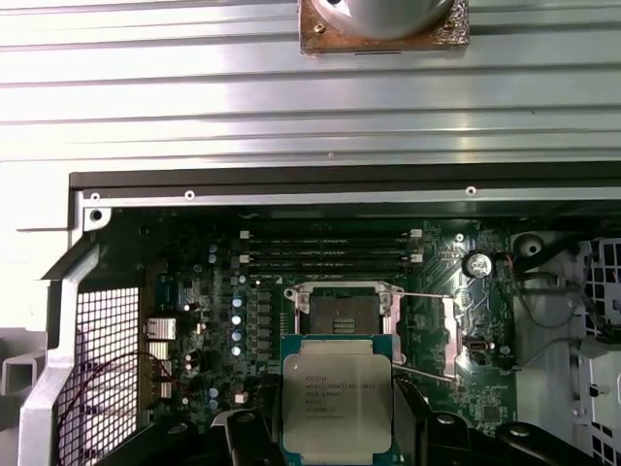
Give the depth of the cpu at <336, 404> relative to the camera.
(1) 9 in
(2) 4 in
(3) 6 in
3
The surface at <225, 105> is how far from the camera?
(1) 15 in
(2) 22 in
1
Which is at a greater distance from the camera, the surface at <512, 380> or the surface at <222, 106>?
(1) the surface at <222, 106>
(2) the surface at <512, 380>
1
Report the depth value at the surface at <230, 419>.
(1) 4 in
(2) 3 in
1
